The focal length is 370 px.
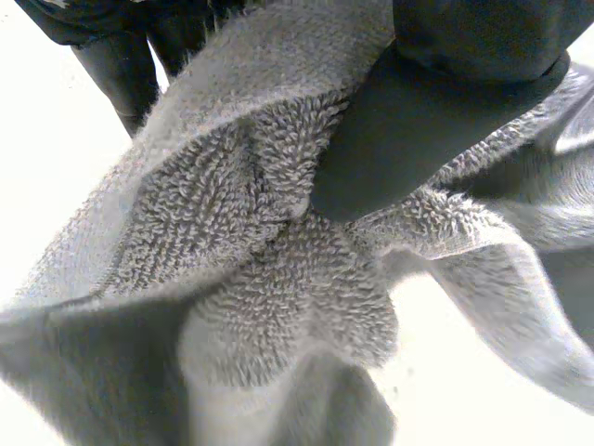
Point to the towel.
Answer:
[277,279]

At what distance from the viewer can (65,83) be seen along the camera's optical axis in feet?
1.778

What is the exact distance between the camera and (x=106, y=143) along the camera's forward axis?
53.9cm

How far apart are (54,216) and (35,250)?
0.051 m

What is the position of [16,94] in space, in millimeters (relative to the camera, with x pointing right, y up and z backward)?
(-403, 188, -516)

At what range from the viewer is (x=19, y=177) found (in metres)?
0.493

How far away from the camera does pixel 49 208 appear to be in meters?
0.495

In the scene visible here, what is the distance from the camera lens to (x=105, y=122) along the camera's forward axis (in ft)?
1.790

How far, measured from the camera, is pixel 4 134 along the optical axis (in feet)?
1.639

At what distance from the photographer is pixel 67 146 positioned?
0.521 meters

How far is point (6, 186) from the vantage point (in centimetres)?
48.6

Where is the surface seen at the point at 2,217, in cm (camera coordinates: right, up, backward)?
(-38.9, 1.1, -47.6)

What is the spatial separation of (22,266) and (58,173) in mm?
134
